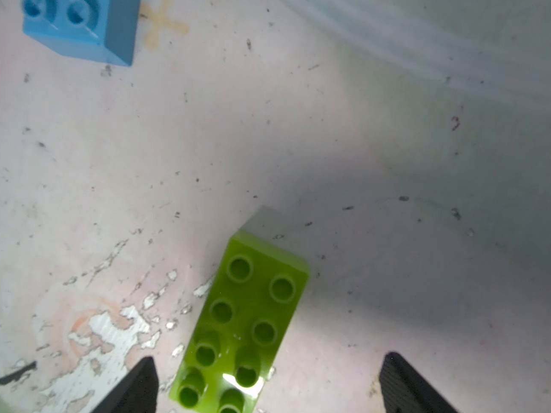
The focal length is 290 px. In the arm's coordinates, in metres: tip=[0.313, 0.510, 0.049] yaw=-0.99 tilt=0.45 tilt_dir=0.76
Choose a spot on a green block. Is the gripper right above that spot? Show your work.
Green block: at (261, 279)
Going straight down, the gripper lands at: (267, 353)
Offset right in the image ≈ -0.002 m
Offset up in the image ≈ 0.024 m
Image right, in the arm's axes = (cos(yaw), sin(yaw)) = (cos(-0.99), sin(-0.99)) = (0.549, -0.836)
Image up, in the arm's axes = (-sin(yaw), cos(yaw)) = (0.836, 0.549)
Move = offset right × image right + offset up × image up = -0.002 × (0.549, -0.836) + 0.024 × (0.836, 0.549) = (0.019, 0.015) m
Target = tip + move = (0.313, 0.510) + (0.019, 0.015) = (0.332, 0.525) m
Distance to move = √(0.019² + 0.015²) = 0.024 m
Lined up (within 0.02 m)? 0.024 ≥ 0.02, so no
